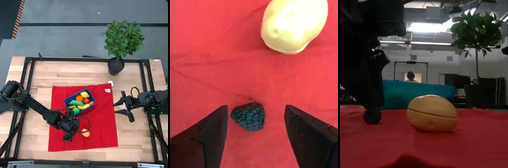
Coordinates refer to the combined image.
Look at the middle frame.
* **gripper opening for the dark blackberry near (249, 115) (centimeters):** 2.5
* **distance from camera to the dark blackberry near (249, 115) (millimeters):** 117
